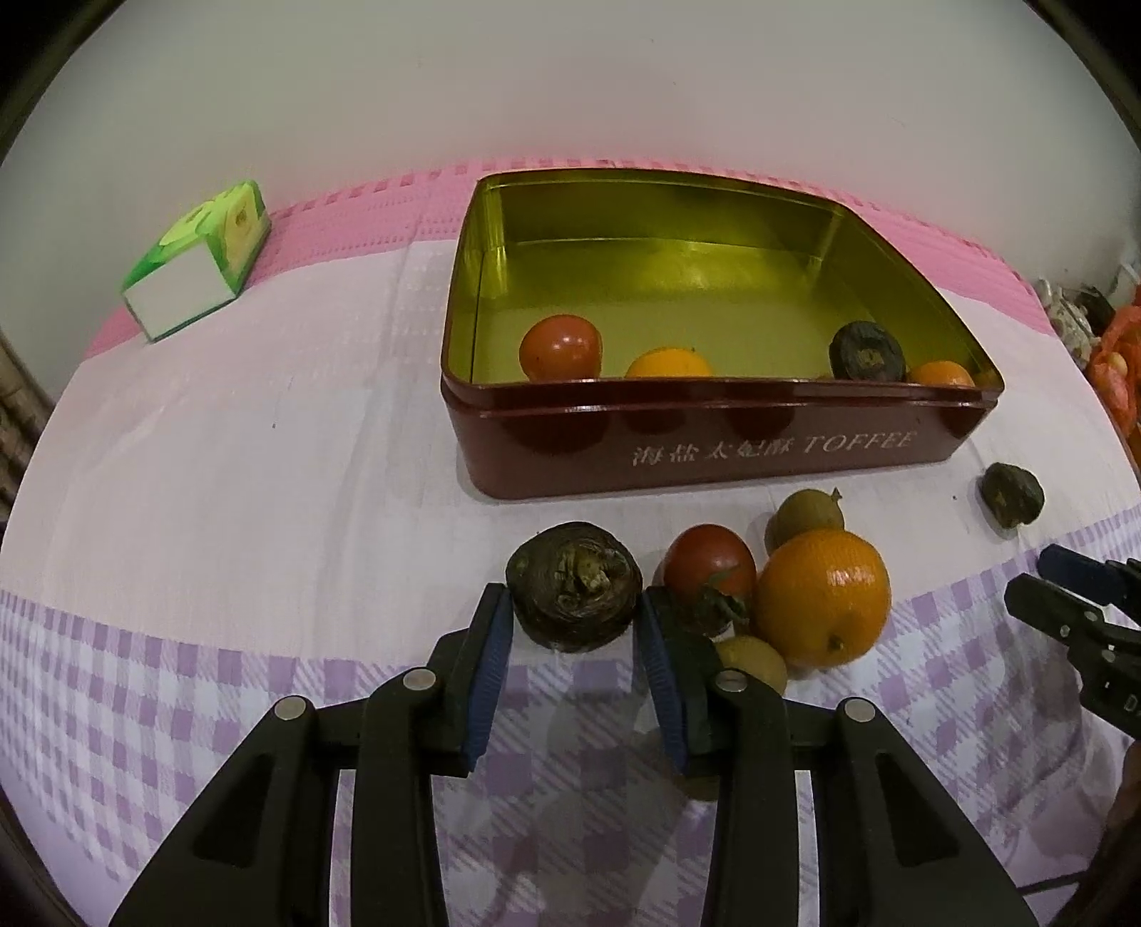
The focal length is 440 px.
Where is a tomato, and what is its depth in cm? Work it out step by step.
Location: (560, 346)
Opposite edges: (519, 349), (601, 345)
Apparent span = √((601 - 519)² + (349 - 345)²) = 82 px
Physical span ≈ 3.0 cm
Depth = focal length × physical span / apparent span = 440 × 3.0 / 82 = 16.1 cm
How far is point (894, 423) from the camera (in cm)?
12.7
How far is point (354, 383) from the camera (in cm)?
17.5
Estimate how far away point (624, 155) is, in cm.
32.3
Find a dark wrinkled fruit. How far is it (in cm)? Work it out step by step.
Location: (572, 580)
Opposite edges: (518, 615), (633, 558)
Apparent span = √((633 - 518)² + (615 - 558)²) = 128 px
Physical span ≈ 3.4 cm
Depth = focal length × physical span / apparent span = 440 × 3.4 / 128 = 11.7 cm
